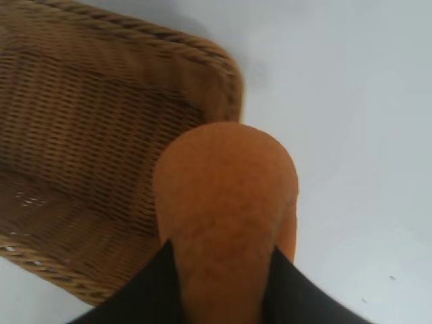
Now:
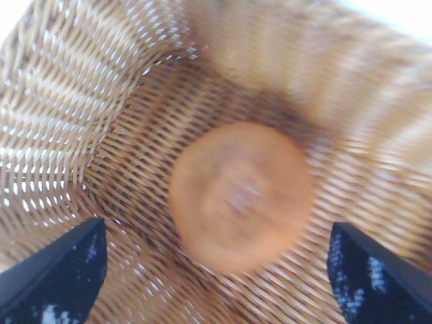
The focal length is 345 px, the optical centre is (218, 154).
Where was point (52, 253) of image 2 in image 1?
on the gripper
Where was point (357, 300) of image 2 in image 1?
on the gripper
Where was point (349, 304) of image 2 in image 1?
on the gripper
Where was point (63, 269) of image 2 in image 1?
on the gripper
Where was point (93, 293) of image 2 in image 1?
on the gripper
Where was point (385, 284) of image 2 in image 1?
on the gripper
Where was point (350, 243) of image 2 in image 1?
on the gripper
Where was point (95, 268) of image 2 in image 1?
on the gripper
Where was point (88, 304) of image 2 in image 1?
on the gripper
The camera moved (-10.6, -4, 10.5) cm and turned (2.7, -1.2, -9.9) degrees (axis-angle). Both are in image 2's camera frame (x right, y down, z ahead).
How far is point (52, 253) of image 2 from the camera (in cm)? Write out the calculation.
In image 1: it moves with the camera, so can't triangulate
Estimated depth ≈ 9.1 cm
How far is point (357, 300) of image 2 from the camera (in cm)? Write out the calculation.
In image 1: it moves with the camera, so can't triangulate
Estimated depth ≈ 10.2 cm
